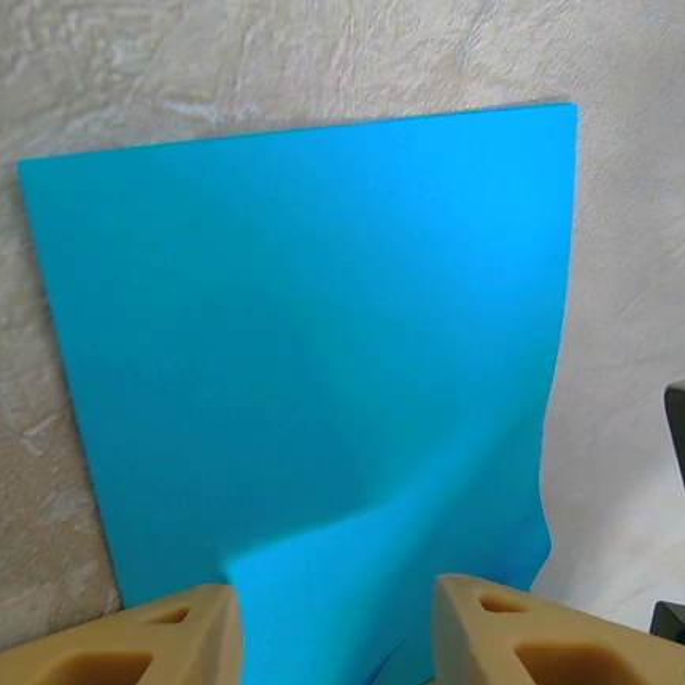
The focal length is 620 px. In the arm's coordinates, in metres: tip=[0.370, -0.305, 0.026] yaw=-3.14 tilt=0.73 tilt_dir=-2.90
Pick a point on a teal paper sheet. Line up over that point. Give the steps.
Teal paper sheet: at (309, 318)
Where the gripper would land: (293, 577)
Gap right in the image ~ 0.002 m
Gap up in the image ~ 0.043 m
Image right, in the arm's axes = (cos(yaw), sin(yaw)) = (cos(-3.14), sin(-3.14)) = (-1.000, -0.002)
Image up, in the arm's axes = (-sin(yaw), cos(yaw)) = (0.002, -1.000)
Move = gap right * image right + gap up * image up = 0.002 * (-1.000, -0.002) + 0.043 * (0.002, -1.000) = (-0.002, -0.043) m
New position = tip + move = (0.370, -0.305) + (-0.002, -0.043) = (0.368, -0.348) m
Distance to move = sqrt((-0.002)**2 + (-0.043)**2) = 0.043 m
Lined up before the move (within 0.02 m)? 0.043 >= 0.02, so no
